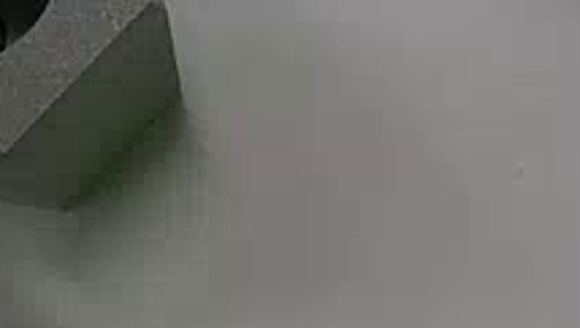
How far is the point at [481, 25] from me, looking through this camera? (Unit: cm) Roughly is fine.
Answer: Estimated at 21 cm.
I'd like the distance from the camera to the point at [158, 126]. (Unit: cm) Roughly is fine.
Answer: Looks like 19 cm.
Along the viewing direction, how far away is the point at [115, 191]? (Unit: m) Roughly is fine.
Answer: The depth is 0.18 m.
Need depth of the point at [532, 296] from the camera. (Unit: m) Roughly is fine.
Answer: Around 0.18 m.
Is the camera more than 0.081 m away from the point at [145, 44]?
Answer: yes
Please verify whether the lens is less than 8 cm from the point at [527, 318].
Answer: no
